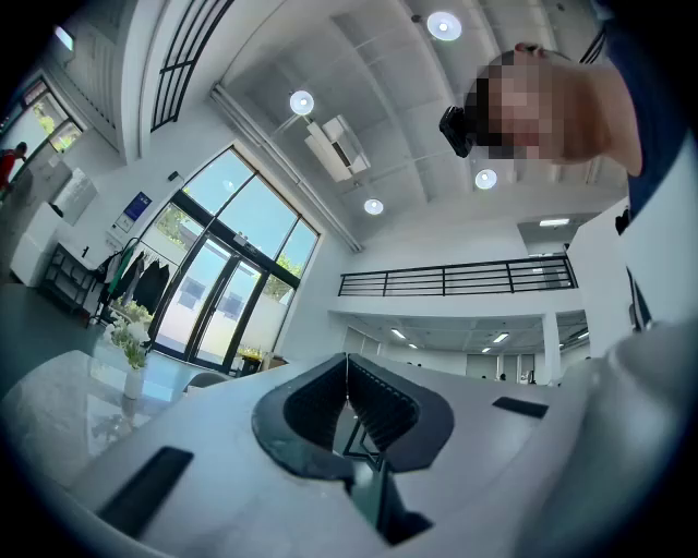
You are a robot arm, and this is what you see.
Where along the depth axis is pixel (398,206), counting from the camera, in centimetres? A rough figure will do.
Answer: 551
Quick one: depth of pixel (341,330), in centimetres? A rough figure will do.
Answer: 565
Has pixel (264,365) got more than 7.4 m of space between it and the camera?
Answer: no
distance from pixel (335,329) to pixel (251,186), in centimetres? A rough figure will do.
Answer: 492
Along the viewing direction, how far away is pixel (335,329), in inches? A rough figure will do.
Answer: 212
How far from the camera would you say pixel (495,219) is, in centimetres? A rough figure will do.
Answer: 359
